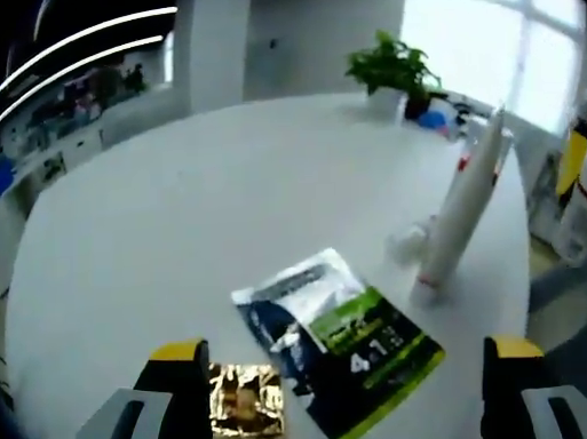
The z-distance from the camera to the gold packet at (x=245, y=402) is 13.4 centimeters.
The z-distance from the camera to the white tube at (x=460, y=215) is 13.3 centimeters.
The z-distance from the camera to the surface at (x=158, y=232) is 29.1 centimeters.
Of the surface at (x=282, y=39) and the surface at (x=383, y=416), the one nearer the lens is the surface at (x=383, y=416).
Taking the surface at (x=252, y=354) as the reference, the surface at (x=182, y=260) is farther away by 8.5 centimeters.
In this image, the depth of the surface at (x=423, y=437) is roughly 9.8 centimeters.
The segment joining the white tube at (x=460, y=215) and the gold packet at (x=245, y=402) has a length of 19.8 centimeters.
